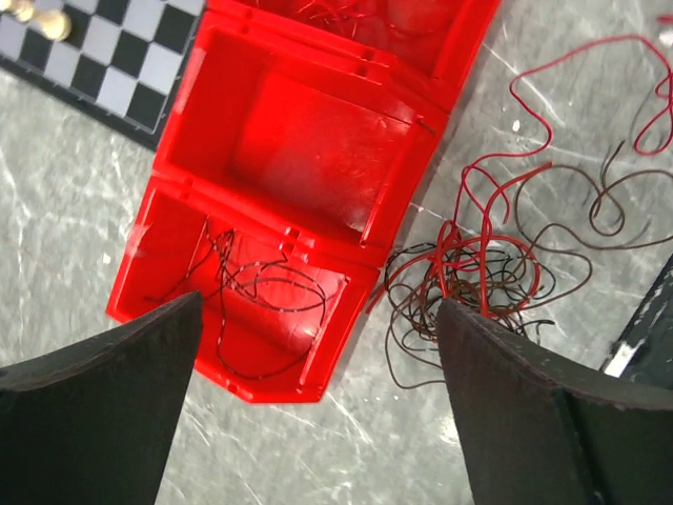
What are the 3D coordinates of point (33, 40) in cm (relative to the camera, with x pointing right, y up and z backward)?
(-29.5, 20.9, -39.8)

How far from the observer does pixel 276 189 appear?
358mm

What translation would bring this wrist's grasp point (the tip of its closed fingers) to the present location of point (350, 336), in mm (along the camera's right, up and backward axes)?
(19, -51, -202)

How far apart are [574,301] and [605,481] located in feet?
0.912

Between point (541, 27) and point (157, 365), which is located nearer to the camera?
point (157, 365)

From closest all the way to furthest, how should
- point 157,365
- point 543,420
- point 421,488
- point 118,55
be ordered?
point 543,420 < point 157,365 < point 421,488 < point 118,55

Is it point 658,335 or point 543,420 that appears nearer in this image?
point 543,420

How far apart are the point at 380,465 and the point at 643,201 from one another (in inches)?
11.37

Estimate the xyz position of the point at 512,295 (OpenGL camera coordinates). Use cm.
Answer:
(13.6, -3.0, -31.3)

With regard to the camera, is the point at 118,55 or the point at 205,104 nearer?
the point at 205,104

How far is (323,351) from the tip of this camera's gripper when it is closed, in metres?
0.175

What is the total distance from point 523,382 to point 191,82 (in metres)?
0.286

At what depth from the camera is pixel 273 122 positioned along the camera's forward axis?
0.354 m

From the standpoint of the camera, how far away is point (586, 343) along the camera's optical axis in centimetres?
30.1

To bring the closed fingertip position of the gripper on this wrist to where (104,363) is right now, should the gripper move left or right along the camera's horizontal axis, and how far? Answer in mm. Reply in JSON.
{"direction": "left", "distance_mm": 43}

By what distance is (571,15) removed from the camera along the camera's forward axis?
0.289m

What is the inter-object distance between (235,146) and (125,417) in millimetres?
304

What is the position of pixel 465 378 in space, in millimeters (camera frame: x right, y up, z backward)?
(36, -34, -114)

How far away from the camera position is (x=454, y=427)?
0.332 meters

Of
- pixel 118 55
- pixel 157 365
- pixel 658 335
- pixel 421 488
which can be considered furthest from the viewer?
pixel 118 55

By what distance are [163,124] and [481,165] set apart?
27.3 cm

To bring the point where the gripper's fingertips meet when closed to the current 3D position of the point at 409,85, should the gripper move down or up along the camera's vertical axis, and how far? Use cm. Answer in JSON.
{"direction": "up", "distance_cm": 12.6}

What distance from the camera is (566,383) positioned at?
2.86 inches

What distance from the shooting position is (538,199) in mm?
303

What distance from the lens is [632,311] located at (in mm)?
292

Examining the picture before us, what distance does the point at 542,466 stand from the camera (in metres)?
0.072
